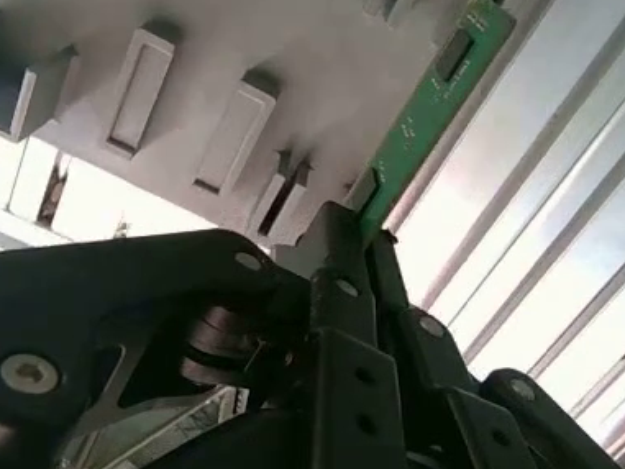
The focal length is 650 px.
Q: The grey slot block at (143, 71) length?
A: 5.6 cm.
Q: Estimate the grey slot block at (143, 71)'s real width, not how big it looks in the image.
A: 1.7 cm.
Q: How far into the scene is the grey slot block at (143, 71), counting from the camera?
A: 27.9 cm.
